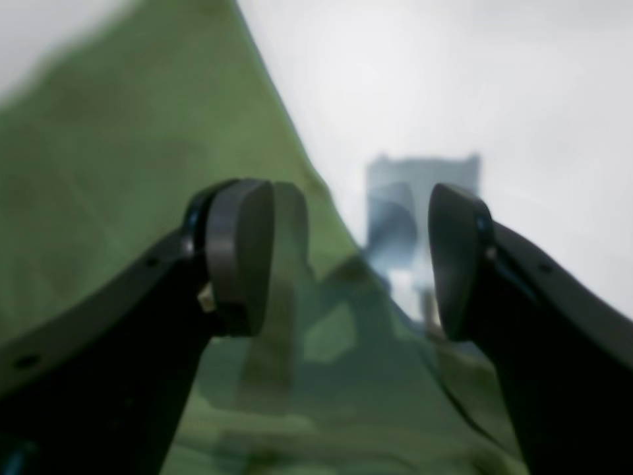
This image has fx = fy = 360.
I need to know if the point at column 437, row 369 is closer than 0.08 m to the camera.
no
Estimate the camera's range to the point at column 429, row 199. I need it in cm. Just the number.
12.2
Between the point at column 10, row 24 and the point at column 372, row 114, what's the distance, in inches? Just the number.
5.5
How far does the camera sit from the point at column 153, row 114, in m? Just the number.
0.142
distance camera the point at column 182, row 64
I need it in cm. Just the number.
13.3
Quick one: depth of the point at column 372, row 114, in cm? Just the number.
12.1
